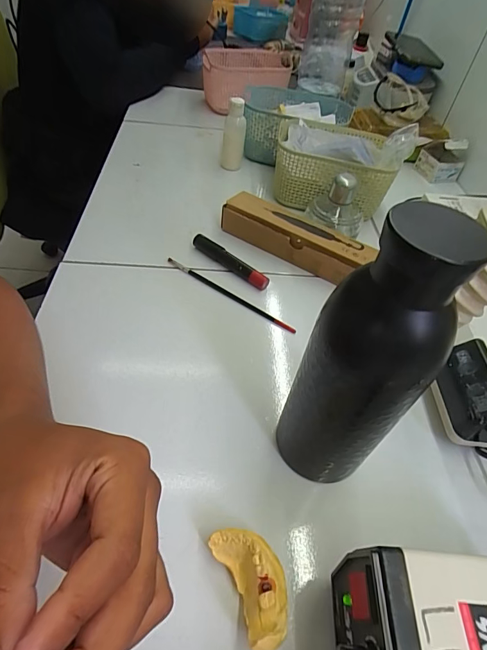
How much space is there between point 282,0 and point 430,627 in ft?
5.835

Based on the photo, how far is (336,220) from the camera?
1.546 feet

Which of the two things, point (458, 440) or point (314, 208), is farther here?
point (314, 208)

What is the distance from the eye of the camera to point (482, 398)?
291mm

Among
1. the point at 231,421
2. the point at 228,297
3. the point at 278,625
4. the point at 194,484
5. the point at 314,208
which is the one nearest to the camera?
the point at 278,625

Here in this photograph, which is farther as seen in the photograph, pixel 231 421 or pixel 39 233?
pixel 39 233

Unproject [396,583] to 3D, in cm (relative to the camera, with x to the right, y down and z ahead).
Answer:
(7.3, 12.3, 18.0)

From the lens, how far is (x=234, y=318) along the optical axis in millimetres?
409

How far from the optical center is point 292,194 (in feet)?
1.726

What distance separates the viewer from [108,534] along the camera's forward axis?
14.2 centimetres

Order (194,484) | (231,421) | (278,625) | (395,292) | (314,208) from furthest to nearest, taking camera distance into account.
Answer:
(314,208) → (231,421) → (194,484) → (278,625) → (395,292)

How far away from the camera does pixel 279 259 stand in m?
0.473

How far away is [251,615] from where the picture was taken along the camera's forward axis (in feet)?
0.729

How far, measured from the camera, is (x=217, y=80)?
2.388ft

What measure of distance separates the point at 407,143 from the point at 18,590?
51.1 cm

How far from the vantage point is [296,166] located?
1.615 ft

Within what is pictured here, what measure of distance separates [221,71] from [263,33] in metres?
0.544

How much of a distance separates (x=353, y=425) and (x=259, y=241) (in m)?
0.299

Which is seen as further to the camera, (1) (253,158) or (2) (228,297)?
(1) (253,158)

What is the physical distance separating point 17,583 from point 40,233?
3.454 feet

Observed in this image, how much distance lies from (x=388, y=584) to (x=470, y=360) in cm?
20.2

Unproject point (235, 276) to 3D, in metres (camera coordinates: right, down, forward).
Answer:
(-0.009, -0.057, 0.443)

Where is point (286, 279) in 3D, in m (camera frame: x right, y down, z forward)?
(0.051, -0.054, 0.454)
